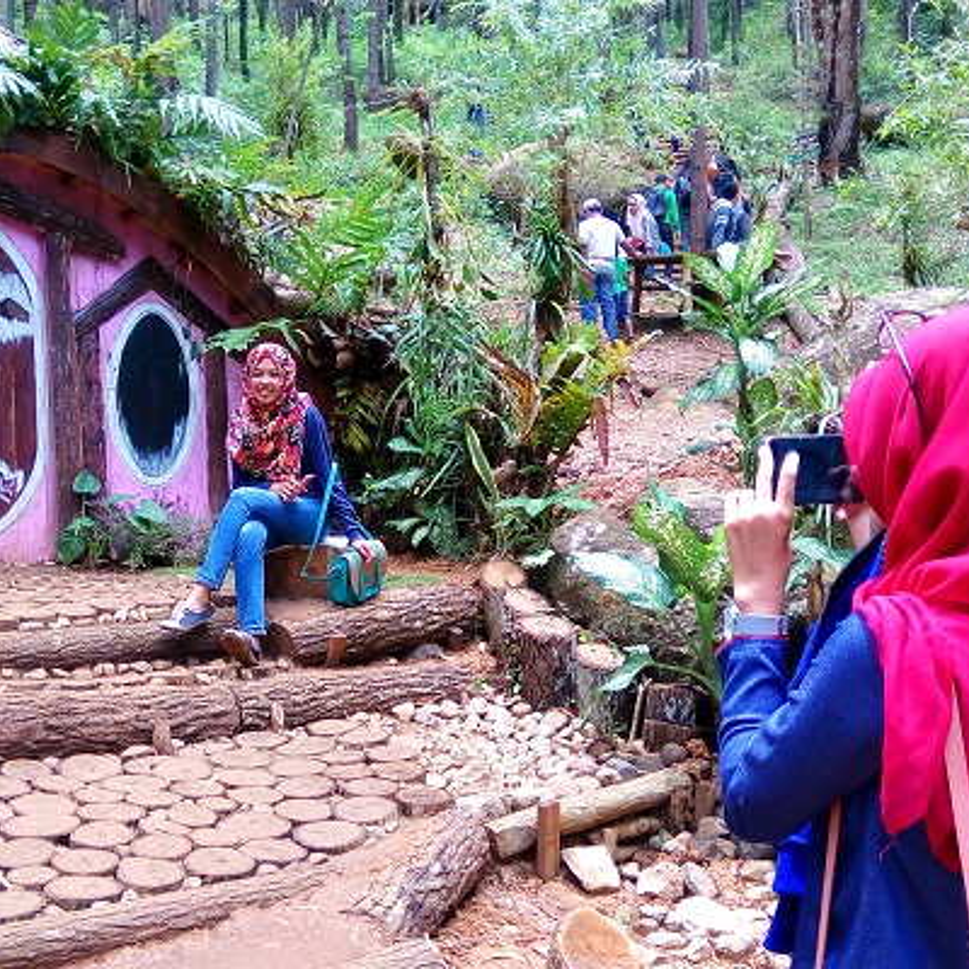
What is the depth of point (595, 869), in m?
4.629
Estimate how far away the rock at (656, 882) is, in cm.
463.7
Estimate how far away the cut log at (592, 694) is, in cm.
559.0
